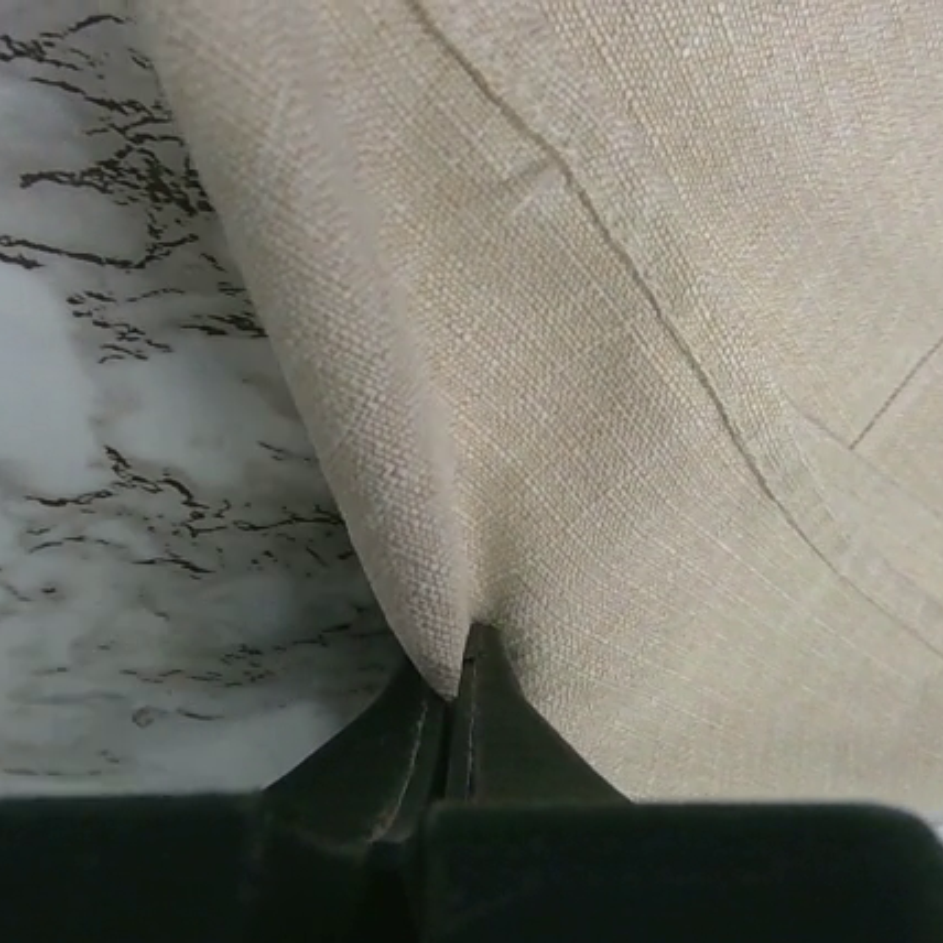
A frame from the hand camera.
From the fingertips, how far forward (along the gripper axis) is the cloth located at (736, 353)? [meters]
Answer: About 0.036 m.
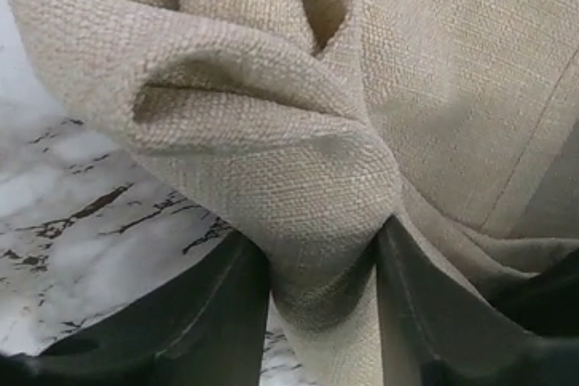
From the fingertips, how far forward (along the gripper axis) is the coarse-woven beige napkin located at (466, 10)? [meters]
Answer: About 0.042 m.
